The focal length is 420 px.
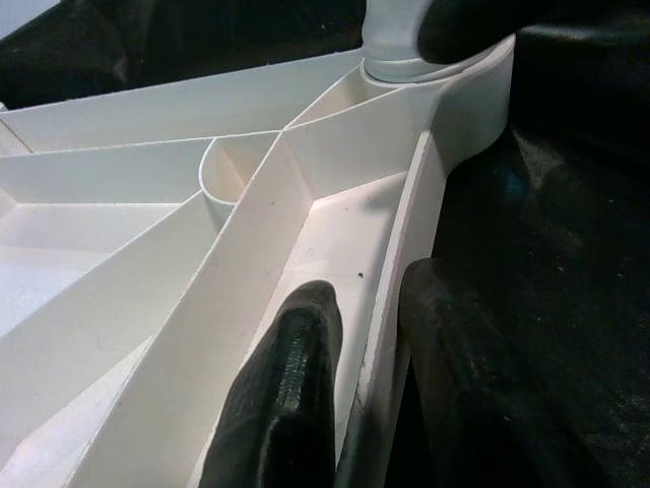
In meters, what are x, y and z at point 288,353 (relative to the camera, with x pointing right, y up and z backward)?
(-0.007, -0.018, -0.067)

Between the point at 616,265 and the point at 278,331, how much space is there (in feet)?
0.318

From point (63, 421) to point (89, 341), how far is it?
0.028m

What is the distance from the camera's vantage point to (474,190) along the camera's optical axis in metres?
0.149

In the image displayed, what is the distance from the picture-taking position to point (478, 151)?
16.0 centimetres

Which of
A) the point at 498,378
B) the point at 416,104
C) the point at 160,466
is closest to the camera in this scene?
the point at 498,378

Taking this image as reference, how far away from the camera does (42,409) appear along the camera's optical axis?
0.472 feet

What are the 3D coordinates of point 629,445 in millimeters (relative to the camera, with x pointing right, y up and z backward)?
(61, -41, -84)

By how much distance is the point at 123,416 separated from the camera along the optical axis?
0.095 meters

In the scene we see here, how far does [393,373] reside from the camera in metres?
0.091

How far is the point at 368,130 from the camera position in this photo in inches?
6.35

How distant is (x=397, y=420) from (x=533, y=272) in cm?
6.0

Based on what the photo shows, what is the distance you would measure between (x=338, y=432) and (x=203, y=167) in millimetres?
127

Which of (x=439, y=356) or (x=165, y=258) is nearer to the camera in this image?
(x=439, y=356)

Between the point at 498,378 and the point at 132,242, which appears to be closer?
the point at 498,378

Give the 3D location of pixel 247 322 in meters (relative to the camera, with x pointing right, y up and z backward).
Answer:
(-0.028, -0.026, -0.139)

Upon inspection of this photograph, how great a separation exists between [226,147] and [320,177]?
4.6 cm

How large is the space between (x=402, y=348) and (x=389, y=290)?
0.051 ft

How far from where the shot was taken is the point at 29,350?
140mm

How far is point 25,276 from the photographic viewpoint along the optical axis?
0.755 feet

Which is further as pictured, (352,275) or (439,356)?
(352,275)

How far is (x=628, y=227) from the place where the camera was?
0.120 meters

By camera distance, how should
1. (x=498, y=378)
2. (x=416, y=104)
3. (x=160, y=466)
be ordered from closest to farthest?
(x=498, y=378)
(x=160, y=466)
(x=416, y=104)
